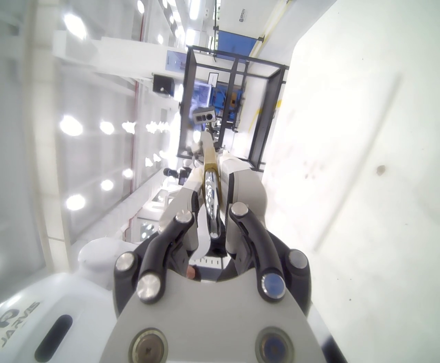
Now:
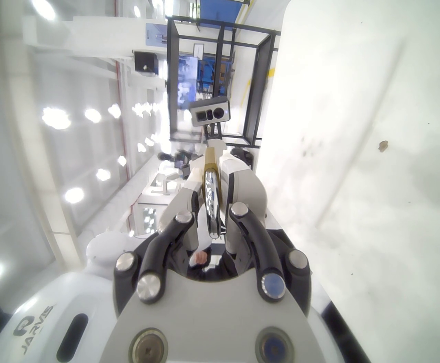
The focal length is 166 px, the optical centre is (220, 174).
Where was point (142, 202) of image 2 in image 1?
[141, 216]
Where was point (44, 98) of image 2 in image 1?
[63, 107]
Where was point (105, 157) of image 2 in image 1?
[112, 168]
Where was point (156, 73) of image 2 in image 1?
[171, 95]
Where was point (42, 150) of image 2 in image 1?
[52, 154]
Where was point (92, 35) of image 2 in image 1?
[117, 56]
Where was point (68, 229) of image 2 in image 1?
[64, 236]
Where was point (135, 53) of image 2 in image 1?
[154, 75]
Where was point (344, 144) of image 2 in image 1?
[344, 167]
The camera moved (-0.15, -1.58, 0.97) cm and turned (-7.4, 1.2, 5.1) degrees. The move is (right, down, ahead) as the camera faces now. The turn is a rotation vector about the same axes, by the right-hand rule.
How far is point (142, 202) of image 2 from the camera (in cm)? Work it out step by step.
Same point in image 1: (141, 216)
Lens distortion: small
Corrected for the turn = (141, 216) rotated by (7.4, -1.2, -5.1) degrees = (142, 201)
Shift in y = 201 - 202 = -1 px, too small to triangulate
Estimated depth ≈ 561.3 cm
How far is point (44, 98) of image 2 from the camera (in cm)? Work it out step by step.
Same point in image 1: (63, 107)
Lens distortion: too large to triangulate
Estimated depth ≈ 264.2 cm
